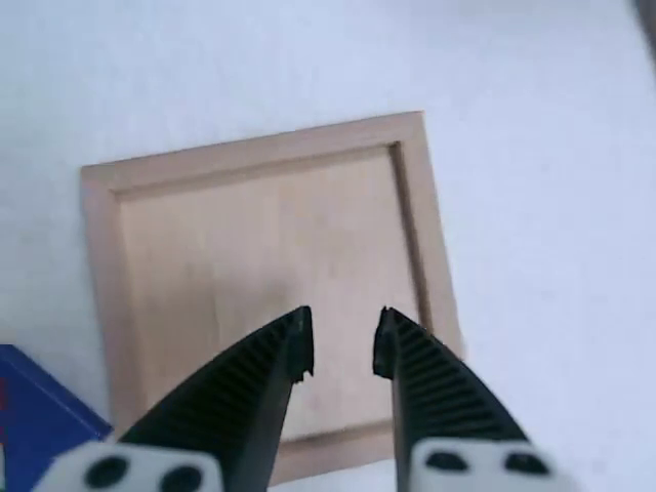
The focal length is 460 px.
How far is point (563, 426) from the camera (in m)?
0.199
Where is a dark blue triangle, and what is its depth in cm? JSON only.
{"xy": [40, 409], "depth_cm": 17.7}
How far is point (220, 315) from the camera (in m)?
0.188
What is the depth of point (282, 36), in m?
0.193
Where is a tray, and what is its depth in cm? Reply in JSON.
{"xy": [257, 157], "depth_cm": 18.7}
